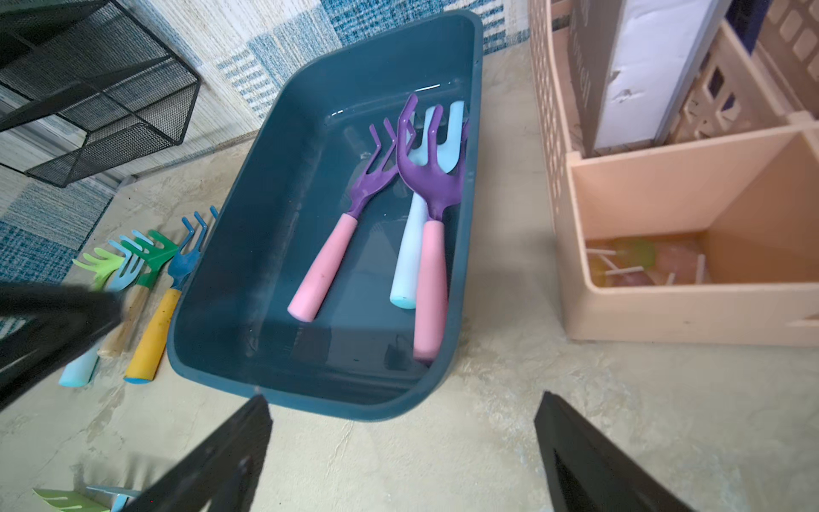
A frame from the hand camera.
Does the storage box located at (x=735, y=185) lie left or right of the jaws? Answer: Right.
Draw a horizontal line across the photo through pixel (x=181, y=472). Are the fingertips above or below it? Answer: Above.
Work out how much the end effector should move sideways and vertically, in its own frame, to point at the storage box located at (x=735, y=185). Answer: Right: 164 millimetres, up: 52 millimetres.
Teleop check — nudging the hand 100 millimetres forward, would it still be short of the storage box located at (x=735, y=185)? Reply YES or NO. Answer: NO.
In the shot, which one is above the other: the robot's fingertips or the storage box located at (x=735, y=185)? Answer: The storage box located at (x=735, y=185).
